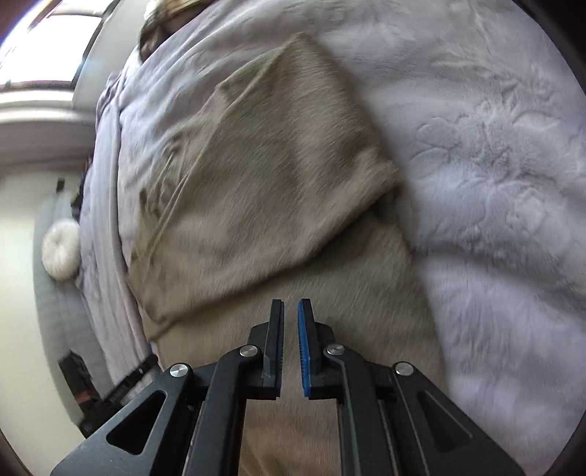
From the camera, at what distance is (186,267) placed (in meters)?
0.23

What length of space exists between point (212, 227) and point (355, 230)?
5.17 inches

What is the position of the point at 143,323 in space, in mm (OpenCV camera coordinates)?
(-283, 143, 362)

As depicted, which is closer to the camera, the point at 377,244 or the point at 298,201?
the point at 377,244

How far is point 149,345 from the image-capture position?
0.36m

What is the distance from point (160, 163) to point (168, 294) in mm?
178

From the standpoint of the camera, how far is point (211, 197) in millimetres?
196

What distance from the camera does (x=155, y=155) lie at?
0.886ft

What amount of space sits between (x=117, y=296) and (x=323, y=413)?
546 mm

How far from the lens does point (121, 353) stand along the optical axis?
51.3 centimetres

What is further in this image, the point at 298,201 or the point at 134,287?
the point at 134,287

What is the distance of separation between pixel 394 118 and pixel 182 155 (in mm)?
221

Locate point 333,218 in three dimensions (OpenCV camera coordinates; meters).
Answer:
(0.026, -0.018, 0.123)

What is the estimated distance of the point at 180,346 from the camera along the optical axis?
0.25 meters

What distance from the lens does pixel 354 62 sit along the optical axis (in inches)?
4.19

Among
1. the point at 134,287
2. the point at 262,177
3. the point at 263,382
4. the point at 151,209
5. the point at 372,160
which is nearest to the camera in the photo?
the point at 263,382

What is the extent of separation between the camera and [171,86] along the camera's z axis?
0.22 meters

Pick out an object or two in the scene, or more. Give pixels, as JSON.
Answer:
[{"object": "white round cushion", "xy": [60, 252]}]
